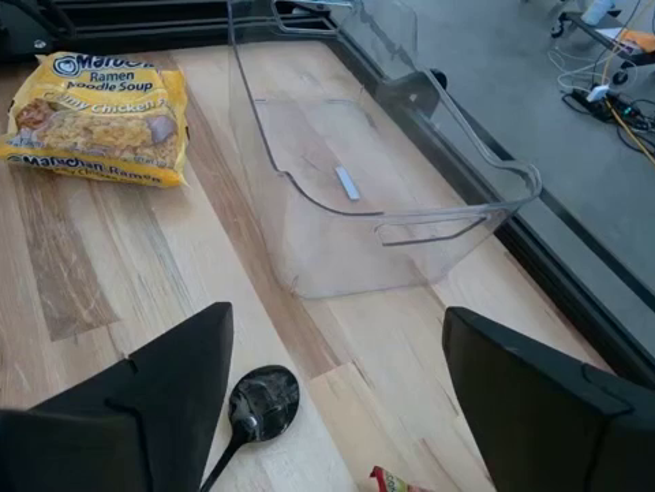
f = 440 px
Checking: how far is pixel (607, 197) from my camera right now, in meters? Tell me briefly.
Looks like 2.150 m.
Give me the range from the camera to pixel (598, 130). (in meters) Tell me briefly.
2.538 m or so.
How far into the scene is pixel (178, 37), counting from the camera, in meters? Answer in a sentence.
It's roughly 0.461 m from the lens.
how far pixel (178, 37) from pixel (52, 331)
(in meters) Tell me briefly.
About 0.341 m apart.
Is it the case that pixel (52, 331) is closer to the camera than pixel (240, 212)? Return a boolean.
true
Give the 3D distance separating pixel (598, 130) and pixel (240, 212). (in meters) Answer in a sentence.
I'd say 2.757 m.
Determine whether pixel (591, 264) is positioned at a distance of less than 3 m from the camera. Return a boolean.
true
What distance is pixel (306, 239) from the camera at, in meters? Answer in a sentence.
I'd say 0.265 m.
